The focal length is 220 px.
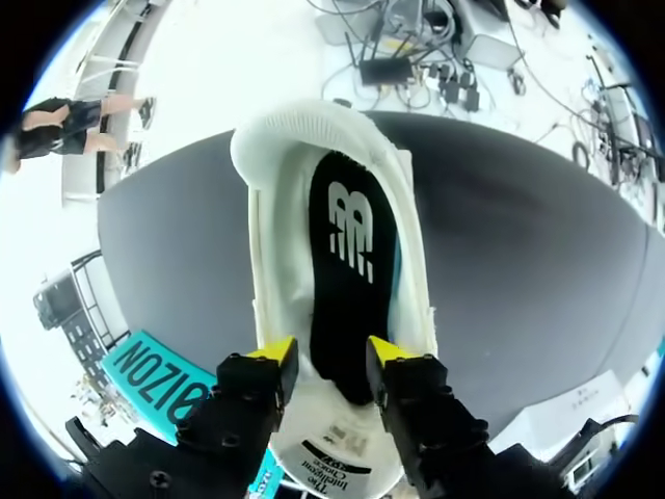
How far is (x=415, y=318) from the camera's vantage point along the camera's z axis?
0.317 ft

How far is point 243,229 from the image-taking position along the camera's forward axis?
0.198m

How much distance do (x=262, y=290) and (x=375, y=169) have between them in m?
0.081

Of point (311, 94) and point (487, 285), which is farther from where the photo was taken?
point (311, 94)

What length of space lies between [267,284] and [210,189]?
14.8 centimetres

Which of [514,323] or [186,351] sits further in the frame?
[186,351]

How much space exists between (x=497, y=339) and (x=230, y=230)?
0.301 m

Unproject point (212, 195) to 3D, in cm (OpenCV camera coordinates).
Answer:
(-12.4, -6.1, 19.5)

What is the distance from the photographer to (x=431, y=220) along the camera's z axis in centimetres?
15.8

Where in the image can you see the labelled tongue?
(333, 457)

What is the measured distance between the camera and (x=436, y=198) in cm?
15.1

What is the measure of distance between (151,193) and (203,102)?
118.6cm

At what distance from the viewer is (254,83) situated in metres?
0.810

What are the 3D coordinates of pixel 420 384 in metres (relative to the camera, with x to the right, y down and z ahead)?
(0.033, 0.049, 0.069)

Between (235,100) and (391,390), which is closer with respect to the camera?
(391,390)

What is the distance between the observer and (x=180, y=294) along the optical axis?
0.846ft

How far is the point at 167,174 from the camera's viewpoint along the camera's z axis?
0.202 m

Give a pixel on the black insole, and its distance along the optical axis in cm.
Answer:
[347, 271], 13.6 cm

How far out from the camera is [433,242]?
0.162 meters
